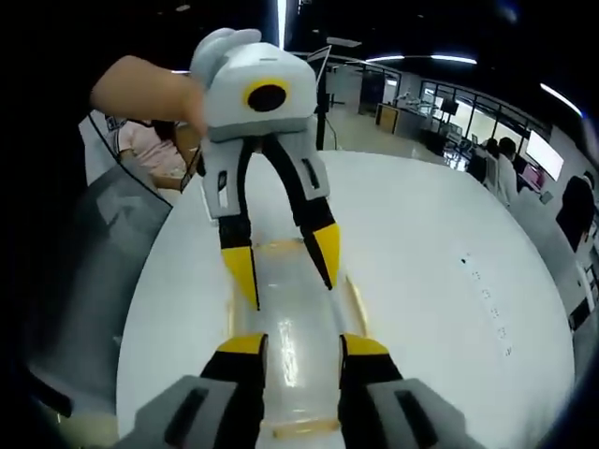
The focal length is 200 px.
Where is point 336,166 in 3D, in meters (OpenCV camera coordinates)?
(0.102, -0.214, 0.526)

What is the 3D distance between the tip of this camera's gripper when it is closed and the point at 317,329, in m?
0.10

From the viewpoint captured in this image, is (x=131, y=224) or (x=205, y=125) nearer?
(x=205, y=125)

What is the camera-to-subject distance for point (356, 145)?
293.9cm

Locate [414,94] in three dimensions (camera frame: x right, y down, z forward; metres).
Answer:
(3.225, -4.162, 3.723)

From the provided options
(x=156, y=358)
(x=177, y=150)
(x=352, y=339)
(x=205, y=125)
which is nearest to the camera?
(x=352, y=339)

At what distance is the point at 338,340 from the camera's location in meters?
0.20

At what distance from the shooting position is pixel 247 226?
0.13 metres

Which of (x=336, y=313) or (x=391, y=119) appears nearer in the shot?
(x=336, y=313)

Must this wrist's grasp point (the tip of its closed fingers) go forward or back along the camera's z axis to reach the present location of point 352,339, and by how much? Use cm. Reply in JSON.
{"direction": "back", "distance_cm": 2.6}

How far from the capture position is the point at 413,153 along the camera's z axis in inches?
119.18

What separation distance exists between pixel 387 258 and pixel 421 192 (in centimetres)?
30.9

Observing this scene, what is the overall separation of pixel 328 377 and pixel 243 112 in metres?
0.25

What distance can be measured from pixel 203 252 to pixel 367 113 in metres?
6.30

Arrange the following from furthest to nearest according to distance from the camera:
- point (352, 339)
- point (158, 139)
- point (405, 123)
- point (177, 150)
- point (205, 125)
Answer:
point (405, 123), point (177, 150), point (158, 139), point (205, 125), point (352, 339)

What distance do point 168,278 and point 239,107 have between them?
0.27m

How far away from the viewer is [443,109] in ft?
8.62

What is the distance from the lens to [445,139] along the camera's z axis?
10.527ft

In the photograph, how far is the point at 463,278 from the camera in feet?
0.86

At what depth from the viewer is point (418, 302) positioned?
0.24 metres

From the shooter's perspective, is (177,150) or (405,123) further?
(405,123)

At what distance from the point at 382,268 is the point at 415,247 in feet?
0.31

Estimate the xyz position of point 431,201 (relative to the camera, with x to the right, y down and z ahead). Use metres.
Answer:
(0.351, -0.106, 0.435)

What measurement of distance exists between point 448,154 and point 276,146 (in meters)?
5.21

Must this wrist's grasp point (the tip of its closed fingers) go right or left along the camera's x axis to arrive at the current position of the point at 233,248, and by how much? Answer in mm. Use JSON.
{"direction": "left", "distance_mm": 57}

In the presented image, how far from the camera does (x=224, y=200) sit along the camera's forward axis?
12.7cm

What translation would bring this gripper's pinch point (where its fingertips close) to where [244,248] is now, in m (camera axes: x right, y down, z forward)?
(-0.049, -0.050, 0.002)
